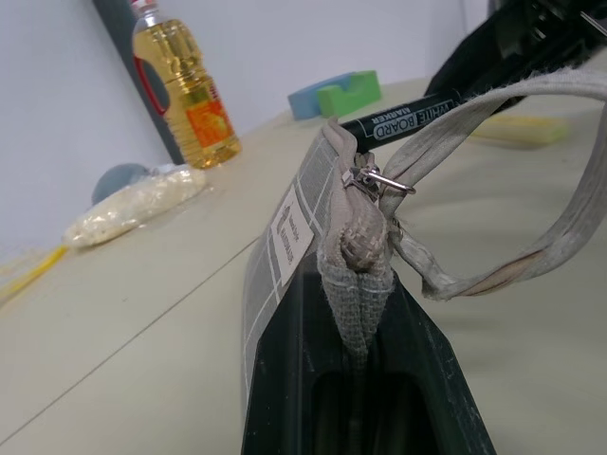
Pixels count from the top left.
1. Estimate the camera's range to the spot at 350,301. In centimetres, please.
~6.3 centimetres
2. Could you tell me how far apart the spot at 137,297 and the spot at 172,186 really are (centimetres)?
~20.8 centimetres
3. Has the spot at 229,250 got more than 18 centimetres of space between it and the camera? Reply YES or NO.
YES
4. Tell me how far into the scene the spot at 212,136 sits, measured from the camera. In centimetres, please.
~58.8 centimetres
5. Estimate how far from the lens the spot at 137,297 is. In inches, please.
~11.9 inches
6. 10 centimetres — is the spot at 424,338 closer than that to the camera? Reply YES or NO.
YES
